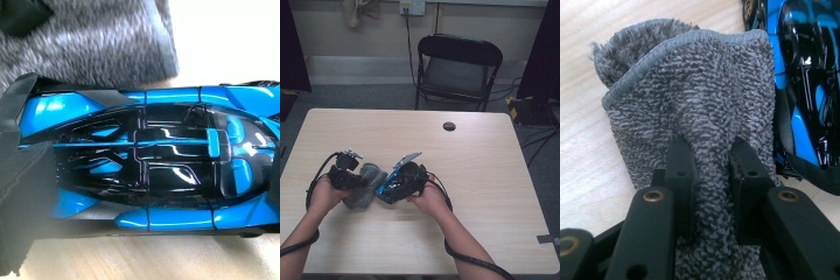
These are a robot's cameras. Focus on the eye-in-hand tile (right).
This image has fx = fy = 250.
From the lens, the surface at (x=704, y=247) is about 7.8cm away.
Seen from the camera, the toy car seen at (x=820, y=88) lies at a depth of 13.3cm.
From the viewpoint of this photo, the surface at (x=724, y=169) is 8.4cm away.
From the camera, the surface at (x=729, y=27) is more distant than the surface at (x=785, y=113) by 4.3cm.
